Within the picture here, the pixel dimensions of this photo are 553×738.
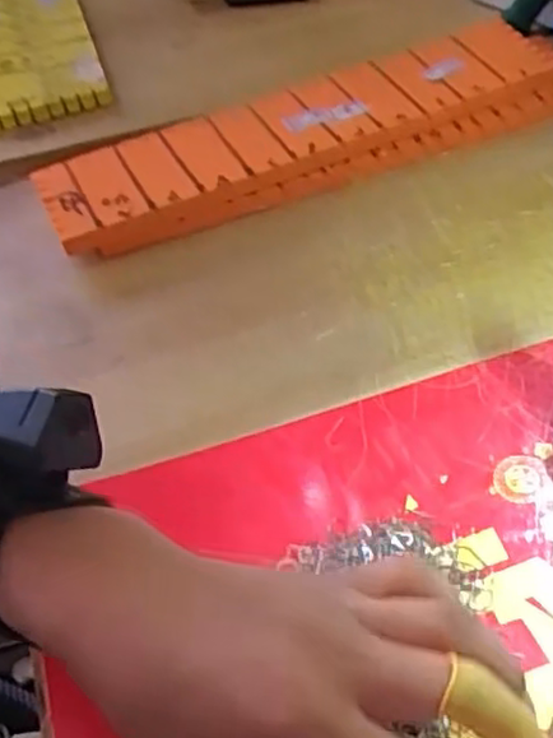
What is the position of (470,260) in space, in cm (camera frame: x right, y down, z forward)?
(11.9, -6.6, 53.2)

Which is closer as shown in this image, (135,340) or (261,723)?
(261,723)

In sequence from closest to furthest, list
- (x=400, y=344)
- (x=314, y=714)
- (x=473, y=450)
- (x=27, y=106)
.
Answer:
(x=314, y=714)
(x=473, y=450)
(x=400, y=344)
(x=27, y=106)

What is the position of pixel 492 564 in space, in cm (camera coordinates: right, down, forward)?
(9.8, 8.8, 38.3)

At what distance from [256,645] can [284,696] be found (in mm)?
21

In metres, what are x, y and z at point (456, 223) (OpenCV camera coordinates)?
(0.115, -0.092, 0.560)

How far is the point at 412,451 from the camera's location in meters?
0.43

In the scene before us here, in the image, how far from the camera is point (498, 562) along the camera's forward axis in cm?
38.2

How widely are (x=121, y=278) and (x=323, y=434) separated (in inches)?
7.83

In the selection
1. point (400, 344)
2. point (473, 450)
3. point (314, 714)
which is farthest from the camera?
point (400, 344)

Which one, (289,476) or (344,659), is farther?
(289,476)

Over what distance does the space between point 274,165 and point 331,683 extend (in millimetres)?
378

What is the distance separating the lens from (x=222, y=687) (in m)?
0.28

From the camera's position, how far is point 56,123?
2.226 feet

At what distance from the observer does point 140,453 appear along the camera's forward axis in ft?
1.51

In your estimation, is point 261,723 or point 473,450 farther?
point 473,450

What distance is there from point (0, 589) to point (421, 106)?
43.2 cm

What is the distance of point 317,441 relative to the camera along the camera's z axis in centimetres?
44.3

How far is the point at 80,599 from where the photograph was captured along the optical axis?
0.31m

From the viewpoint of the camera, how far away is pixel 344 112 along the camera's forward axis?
609mm

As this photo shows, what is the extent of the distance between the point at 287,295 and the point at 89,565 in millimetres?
258

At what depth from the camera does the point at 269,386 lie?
483 mm

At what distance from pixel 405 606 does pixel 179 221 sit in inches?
13.43
